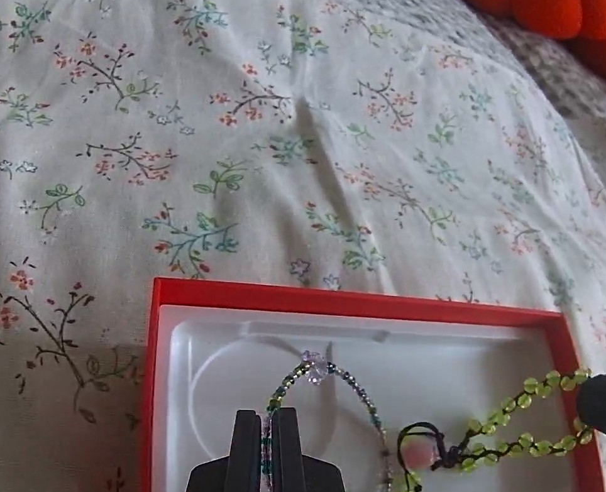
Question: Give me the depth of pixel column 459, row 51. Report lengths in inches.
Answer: 15.6 inches.

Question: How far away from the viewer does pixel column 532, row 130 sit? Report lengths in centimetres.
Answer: Pixel column 532, row 130 sits about 39.9 centimetres away.

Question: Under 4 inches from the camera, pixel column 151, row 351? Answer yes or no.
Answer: No

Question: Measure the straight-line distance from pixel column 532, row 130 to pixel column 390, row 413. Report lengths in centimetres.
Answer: Close to 35.5 centimetres.

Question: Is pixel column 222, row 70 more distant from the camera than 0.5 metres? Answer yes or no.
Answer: No

